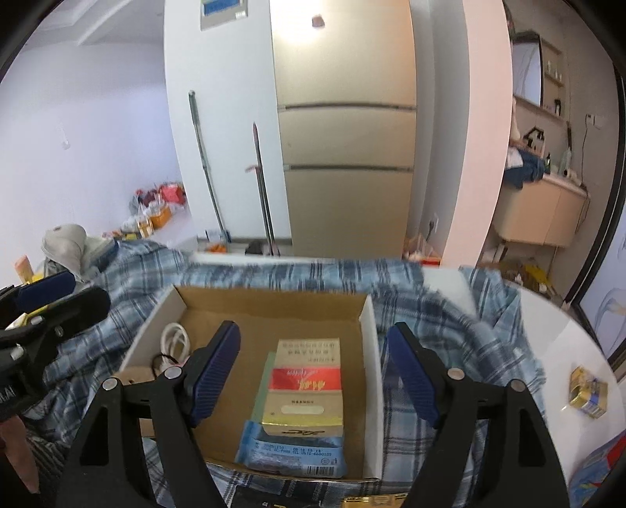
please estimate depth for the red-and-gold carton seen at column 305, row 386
I'd say 6.4 inches.
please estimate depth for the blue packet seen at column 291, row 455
I'd say 5.1 inches.
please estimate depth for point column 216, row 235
I'd say 70.6 inches.
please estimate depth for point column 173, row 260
I'd say 14.6 inches.
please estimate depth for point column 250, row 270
I'd say 13.9 inches.
